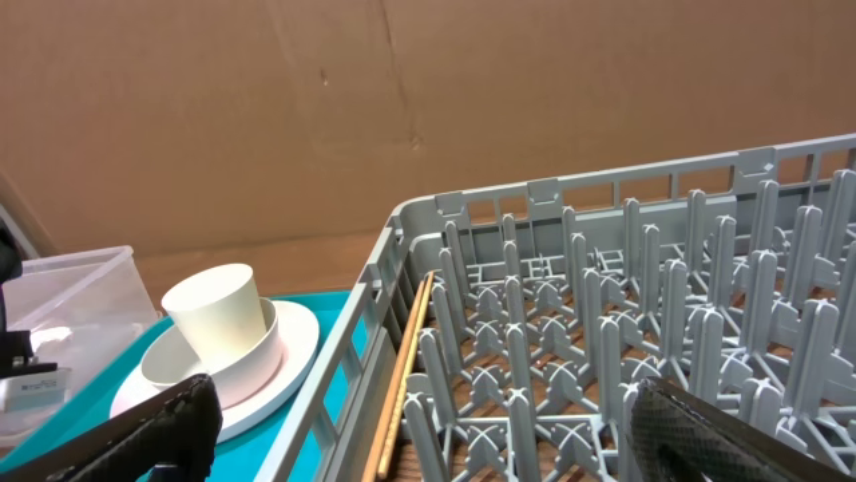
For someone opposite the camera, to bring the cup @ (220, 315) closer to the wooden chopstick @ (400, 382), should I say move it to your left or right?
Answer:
left
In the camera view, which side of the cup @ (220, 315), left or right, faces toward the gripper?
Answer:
right
